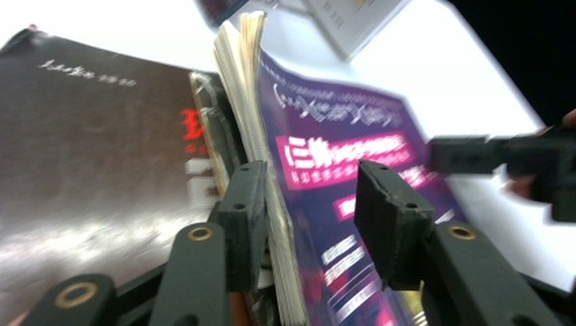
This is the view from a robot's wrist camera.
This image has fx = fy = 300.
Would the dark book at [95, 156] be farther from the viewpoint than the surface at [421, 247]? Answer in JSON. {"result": true}
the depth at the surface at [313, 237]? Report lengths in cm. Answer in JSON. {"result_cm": 12.9}
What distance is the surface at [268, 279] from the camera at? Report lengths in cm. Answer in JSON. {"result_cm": 9.9}
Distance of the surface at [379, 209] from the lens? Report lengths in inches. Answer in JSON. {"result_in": 3.3}
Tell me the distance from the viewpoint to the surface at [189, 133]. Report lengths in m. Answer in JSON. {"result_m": 0.136}
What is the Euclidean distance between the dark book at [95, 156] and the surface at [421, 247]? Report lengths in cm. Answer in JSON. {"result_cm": 11.4}
